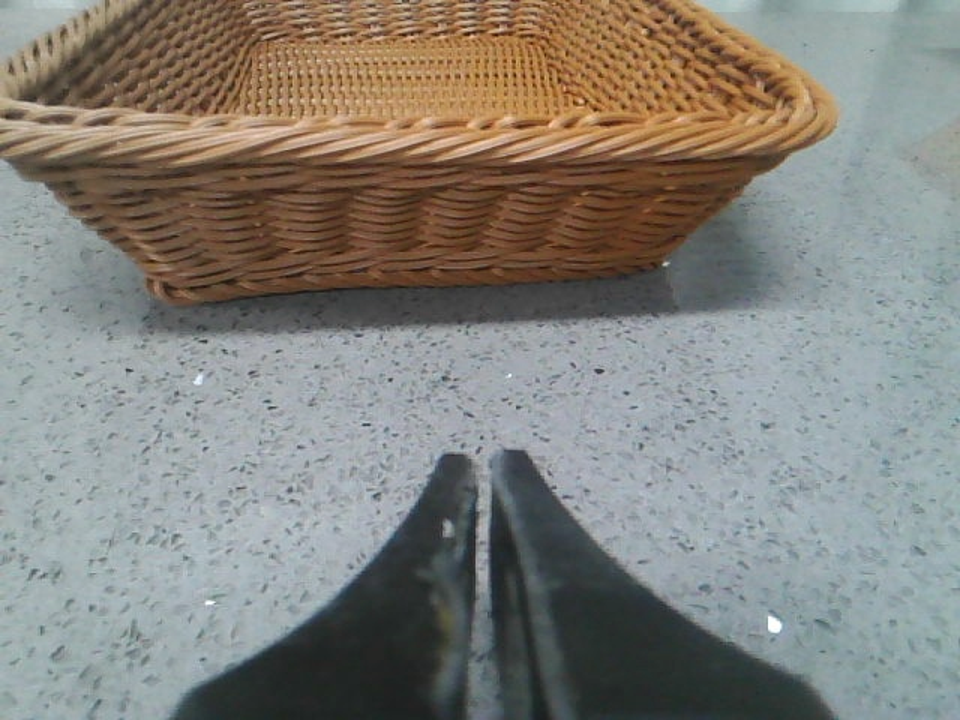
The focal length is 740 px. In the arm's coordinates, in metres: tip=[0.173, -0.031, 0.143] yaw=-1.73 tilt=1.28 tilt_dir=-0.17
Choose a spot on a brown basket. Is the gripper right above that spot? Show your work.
Brown basket: at (258, 146)
Going straight down, the gripper lands at: (464, 673)
Error right in the picture ~ -0.054 m
Error up in the picture ~ 0.096 m
Picture right, in the arm's axes = (cos(yaw), sin(yaw)) = (cos(-1.73), sin(-1.73)) = (-0.159, -0.987)
Picture up, in the arm's axes = (-sin(yaw), cos(yaw)) = (0.987, -0.159)
Move = error right * picture right + error up * picture up = -0.054 * (-0.159, -0.987) + 0.096 * (0.987, -0.159) = (0.103, 0.038) m
Goal = tip + move = (0.173, -0.031) + (0.103, 0.038) = (0.276, 0.007) m
Length of the move = sqrt(0.103**2 + 0.038**2) = 0.110 m
Lined up (within 0.02 m)? 0.110 >= 0.02, so no
